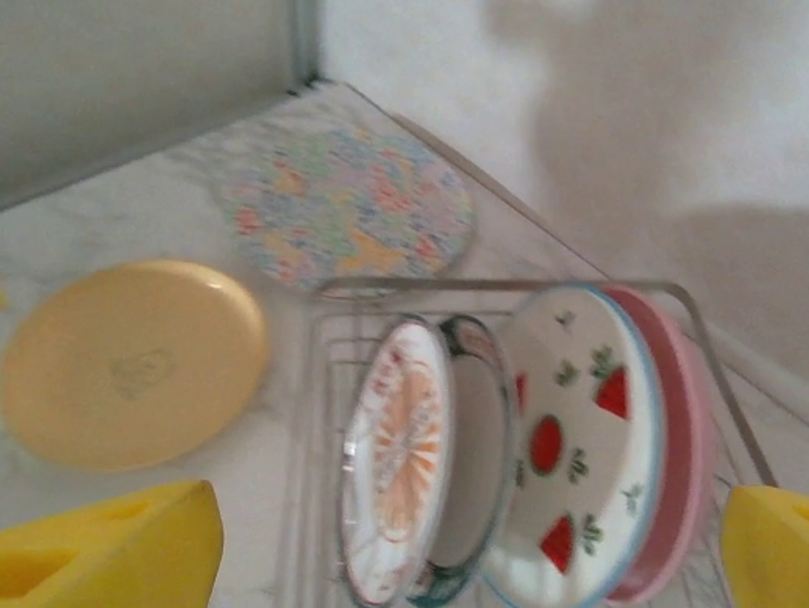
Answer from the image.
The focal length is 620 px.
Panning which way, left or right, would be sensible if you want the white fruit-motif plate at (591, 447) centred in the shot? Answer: right
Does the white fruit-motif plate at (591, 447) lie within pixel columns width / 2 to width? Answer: yes
